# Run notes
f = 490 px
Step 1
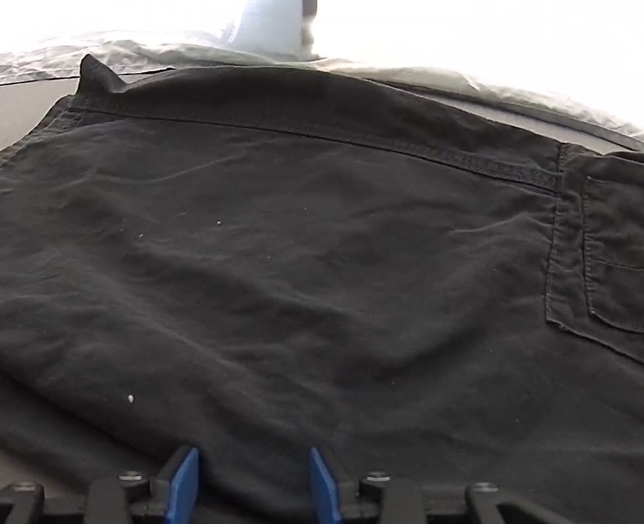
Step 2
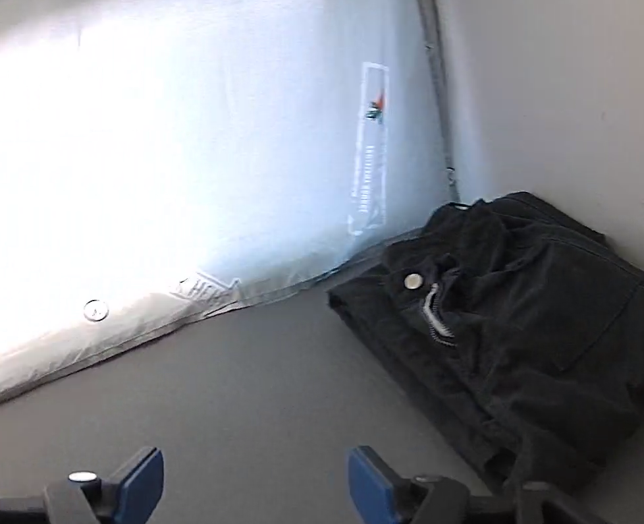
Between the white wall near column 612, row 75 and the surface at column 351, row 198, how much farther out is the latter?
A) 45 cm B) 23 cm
B
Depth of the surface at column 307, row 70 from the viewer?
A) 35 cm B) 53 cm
B
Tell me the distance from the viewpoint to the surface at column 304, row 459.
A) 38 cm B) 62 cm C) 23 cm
A
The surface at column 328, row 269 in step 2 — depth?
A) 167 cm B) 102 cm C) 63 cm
C
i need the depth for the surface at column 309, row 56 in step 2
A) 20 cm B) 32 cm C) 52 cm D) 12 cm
C
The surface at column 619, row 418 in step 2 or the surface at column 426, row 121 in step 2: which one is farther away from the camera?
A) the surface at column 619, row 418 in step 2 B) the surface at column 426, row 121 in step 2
B
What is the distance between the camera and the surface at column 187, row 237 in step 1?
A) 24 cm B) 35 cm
A
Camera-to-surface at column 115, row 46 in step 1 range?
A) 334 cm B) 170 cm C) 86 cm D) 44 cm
D
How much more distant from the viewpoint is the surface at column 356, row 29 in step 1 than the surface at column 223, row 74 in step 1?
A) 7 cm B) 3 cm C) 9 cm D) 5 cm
C
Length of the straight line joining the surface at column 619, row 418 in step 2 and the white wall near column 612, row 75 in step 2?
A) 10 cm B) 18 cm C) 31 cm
C
